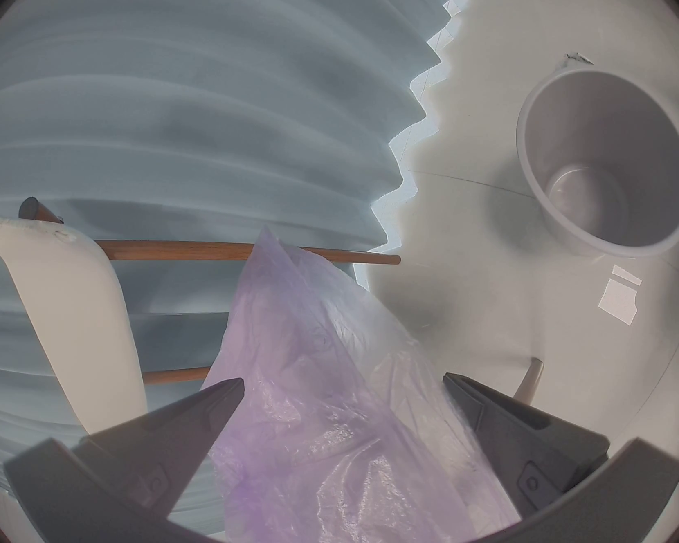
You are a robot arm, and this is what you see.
1. camera to the spot at (492, 230) distance pls
Give it in centimetres.
39.2 cm.
2. Depth of the spot at (295, 233) from the viewer? Give it in centimetres.
41.1 cm.
3. Between the spot at (295, 233) and the spot at (429, 156), what's the distance? Give it in centimetres.
43.3 cm.
4. The spot at (484, 360) and the spot at (396, 164): which one is nearer to the camera?
The spot at (484, 360).
5. closer to camera: the spot at (500, 202) or the spot at (429, 156)?
The spot at (500, 202).
6. Measure the straight-line distance from the spot at (500, 202) to the spot at (484, 360). Give it in centimetres.
34.3 cm.
7. Where along the depth axis is the spot at (505, 302), counting from the camera? Give it in centimetres.
36.1 cm.
8. Judging from the image, how far is the spot at (492, 230) from the spot at (505, 302)? Give it in centimetres.
15.4 cm.
